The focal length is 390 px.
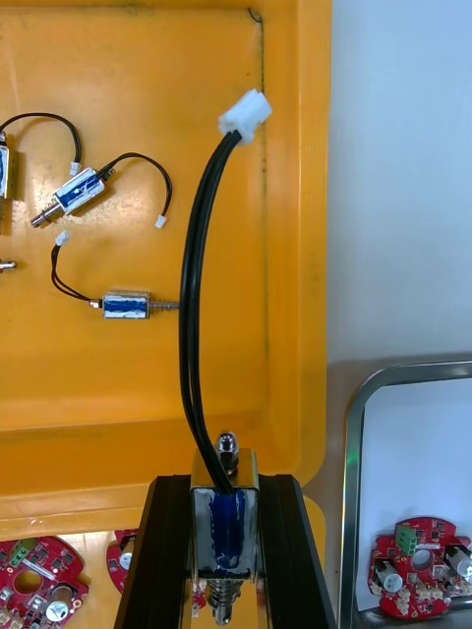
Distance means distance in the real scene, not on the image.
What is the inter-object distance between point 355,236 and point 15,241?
9.03 inches

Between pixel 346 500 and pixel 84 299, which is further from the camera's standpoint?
pixel 346 500

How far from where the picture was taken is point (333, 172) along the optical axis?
261 millimetres

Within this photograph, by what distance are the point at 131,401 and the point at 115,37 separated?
0.237m

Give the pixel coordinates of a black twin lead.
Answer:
(192, 296)

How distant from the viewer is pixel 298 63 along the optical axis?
18.3 cm

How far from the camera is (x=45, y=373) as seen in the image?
10.60 inches

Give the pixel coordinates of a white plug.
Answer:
[245, 113]

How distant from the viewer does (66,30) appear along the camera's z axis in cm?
22.9

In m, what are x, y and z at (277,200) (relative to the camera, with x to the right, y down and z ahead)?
(0.032, -0.065, 0.241)

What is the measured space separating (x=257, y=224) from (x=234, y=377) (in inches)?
4.36

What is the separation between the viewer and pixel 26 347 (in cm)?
26.4

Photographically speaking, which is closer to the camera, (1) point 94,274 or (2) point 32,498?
(2) point 32,498

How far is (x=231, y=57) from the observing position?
0.240 meters

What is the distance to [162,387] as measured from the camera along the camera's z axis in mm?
279

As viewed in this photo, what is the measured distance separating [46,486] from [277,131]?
0.248 meters

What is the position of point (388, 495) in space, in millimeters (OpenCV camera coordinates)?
(133, 157, 314)

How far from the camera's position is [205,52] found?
0.781ft

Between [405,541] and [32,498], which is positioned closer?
[32,498]
